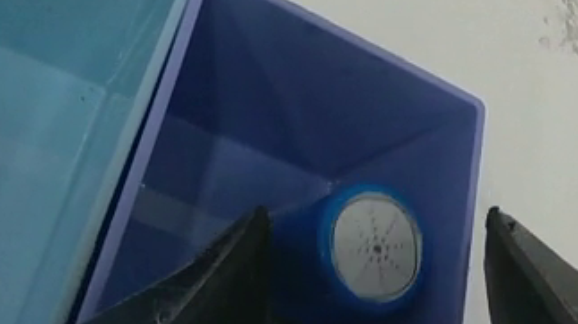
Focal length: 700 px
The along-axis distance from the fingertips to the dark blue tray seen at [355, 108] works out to 0.04 metres.
